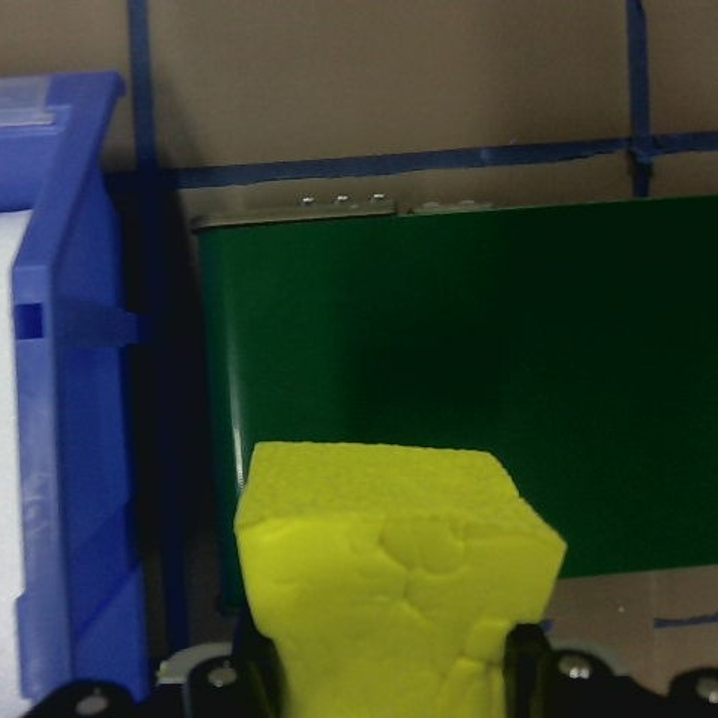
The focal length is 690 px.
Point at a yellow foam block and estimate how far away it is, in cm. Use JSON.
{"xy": [397, 561], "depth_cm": 13.4}
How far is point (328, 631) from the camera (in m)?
0.14
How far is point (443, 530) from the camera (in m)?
0.13
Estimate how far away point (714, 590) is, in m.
0.35
